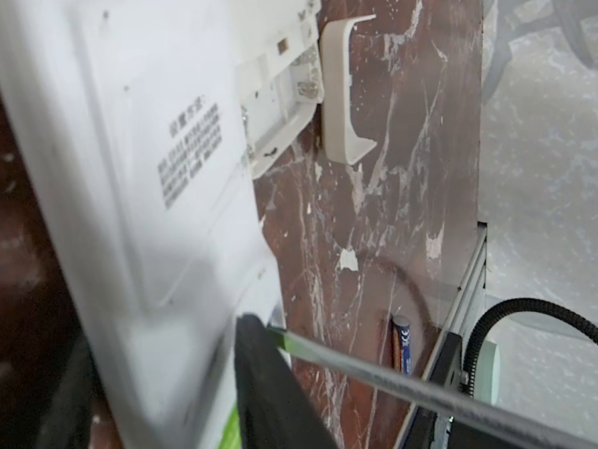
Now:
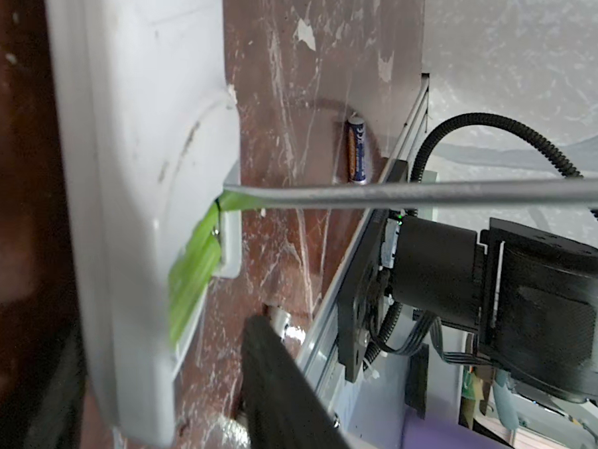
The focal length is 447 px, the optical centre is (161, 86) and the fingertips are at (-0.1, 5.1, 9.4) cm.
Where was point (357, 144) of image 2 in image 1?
[401, 344]
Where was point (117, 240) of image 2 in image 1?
out of view
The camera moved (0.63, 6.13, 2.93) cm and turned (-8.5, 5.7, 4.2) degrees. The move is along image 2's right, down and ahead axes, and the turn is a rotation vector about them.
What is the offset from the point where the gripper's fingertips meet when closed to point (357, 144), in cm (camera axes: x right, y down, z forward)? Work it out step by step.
Same point in image 1: (401, 344)
Lens distortion: small, but non-square pixels can throw off triangulation
Depth ~ 27.4 cm
Right of the camera ~ 12.0 cm
Down from the camera ~ 3.3 cm
From the fingertips = (right, down, depth) - fingertips = (12.0, 3.3, 27.4) - (-0.1, 5.1, 9.4) = (12.1, -1.8, 18.0) cm
Would closing now pinch that exact spot? no
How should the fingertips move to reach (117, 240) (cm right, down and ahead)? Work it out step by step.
Same point in image 1: out of view, so can't triangulate
Depth ~ 7.7 cm
Right of the camera = (x - centre x) * depth / focal length = (117 - 161) * 7.7 / 447 = -0.8 cm
Down from the camera = (y - centre y) * depth / focal length = (240 - 86) * 7.7 / 447 = 2.7 cm
From the fingertips = (right, down, depth) - fingertips = (-0.8, 2.7, 7.7) - (-0.1, 5.1, 9.4) = (-0.7, -2.4, -1.7) cm
Would closing now pinch that exact spot? no
